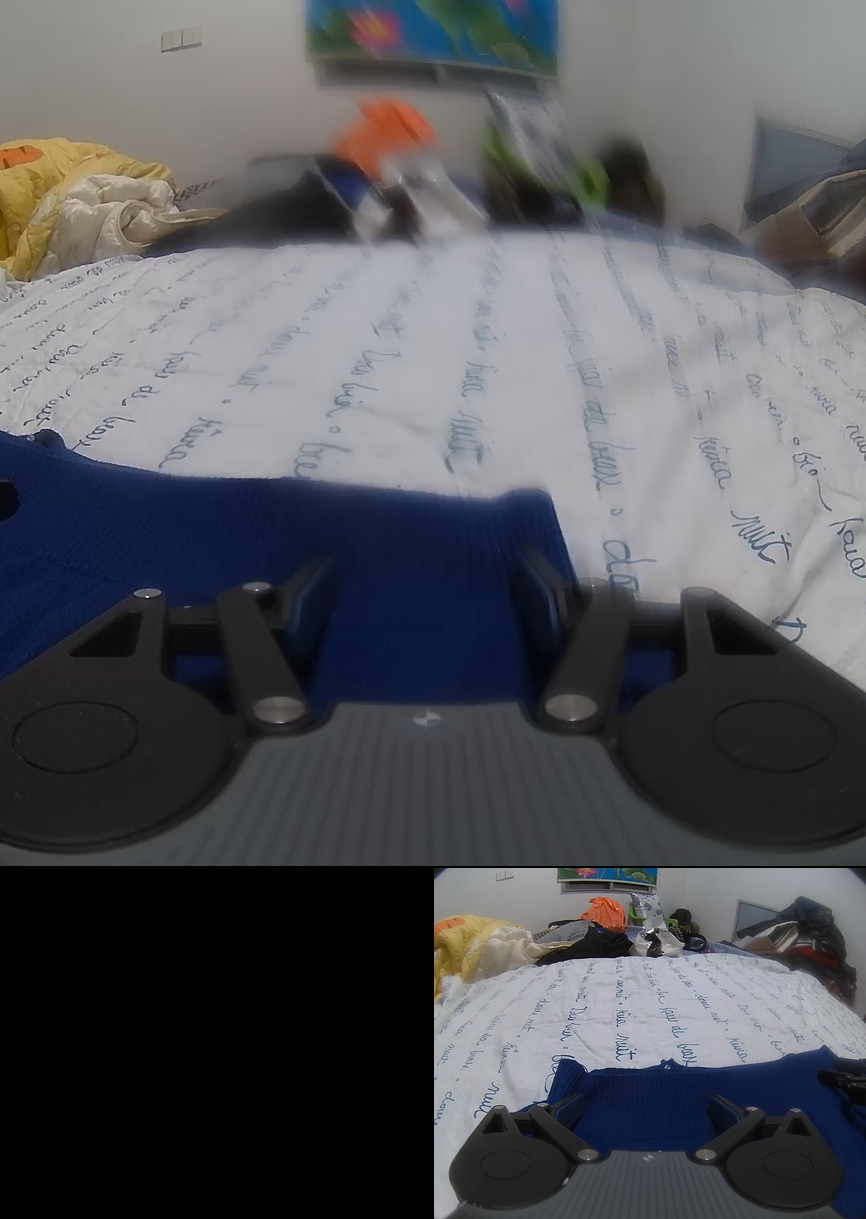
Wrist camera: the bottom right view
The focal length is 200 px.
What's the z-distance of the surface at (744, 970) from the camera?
Roughly 493 mm.
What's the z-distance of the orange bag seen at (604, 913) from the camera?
Roughly 1068 mm.
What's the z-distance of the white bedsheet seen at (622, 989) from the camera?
Roughly 323 mm.
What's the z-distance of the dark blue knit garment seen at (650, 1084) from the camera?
Roughly 156 mm.
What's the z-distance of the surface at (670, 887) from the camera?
Roughly 2004 mm.
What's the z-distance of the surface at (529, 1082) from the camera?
Roughly 159 mm.
